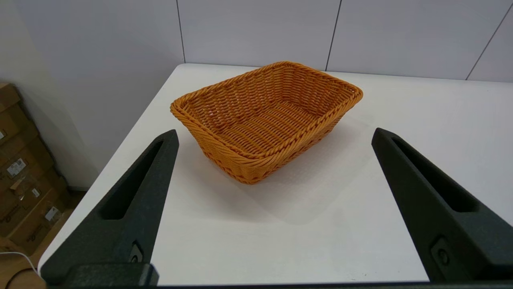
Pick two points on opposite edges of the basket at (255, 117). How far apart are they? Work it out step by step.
True size ≈ 18.1 cm
Edge pixels: (247, 72), (301, 153)
Size in the image = √((301 − 247)² + (153 − 72)²) = 97 px
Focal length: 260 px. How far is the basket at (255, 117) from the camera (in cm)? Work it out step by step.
Depth = focal length × true size ÷ size in the image = 260 × 18.1 ÷ 97 = 48.5 cm
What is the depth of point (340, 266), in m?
0.298
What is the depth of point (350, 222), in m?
0.346
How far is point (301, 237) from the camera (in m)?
0.325
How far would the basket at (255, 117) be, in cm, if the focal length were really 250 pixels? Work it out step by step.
Depth = focal length × true size ÷ size in the image = 250 × 18.1 ÷ 97 = 46.6 cm
